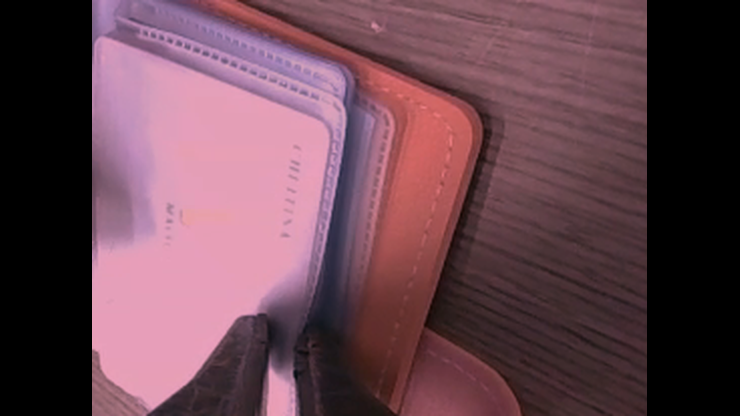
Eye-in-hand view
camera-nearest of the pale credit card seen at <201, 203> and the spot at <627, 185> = The spot at <627, 185>.
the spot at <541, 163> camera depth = 4 inches.
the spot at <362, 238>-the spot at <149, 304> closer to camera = The spot at <362, 238>.
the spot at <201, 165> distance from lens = 6 inches.
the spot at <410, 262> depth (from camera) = 5 inches.
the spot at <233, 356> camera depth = 5 inches.
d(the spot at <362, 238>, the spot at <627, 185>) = 2 inches.
